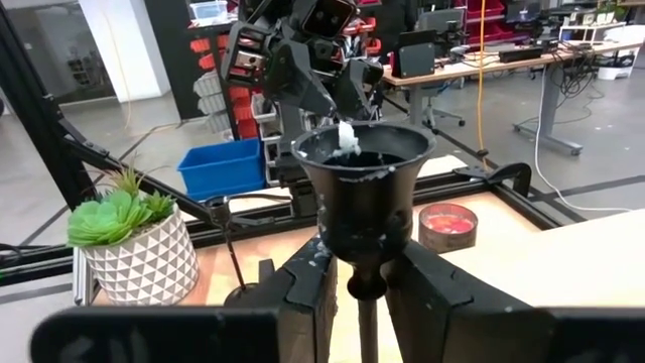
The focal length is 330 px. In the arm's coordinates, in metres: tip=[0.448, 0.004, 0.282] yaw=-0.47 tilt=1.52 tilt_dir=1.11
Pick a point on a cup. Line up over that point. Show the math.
Cup: at (360, 285)
Spot straight below the gripper: (355, 239)
Error right in the picture ≈ -0.001 m
Error up in the picture ≈ -0.021 m
Picture right, in the arm's axes = (cos(yaw), sin(yaw)) = (cos(-0.47), sin(-0.47)) = (0.892, -0.453)
Picture up, in the arm's axes = (-sin(yaw), cos(yaw)) = (0.453, 0.892)
Move = error right × picture right + error up × picture up = -0.001 × (0.892, -0.453) + (-0.021) × (0.453, 0.892) = (-0.010, -0.018) m
New position = tip + move = (0.448, 0.004) + (-0.010, -0.018) = (0.438, -0.014) m
Distance to move = √((-0.010)² + (-0.018)²) = 0.021 m
Lined up to begin with (within 0.02 m)? 0.021 ≥ 0.02, so no
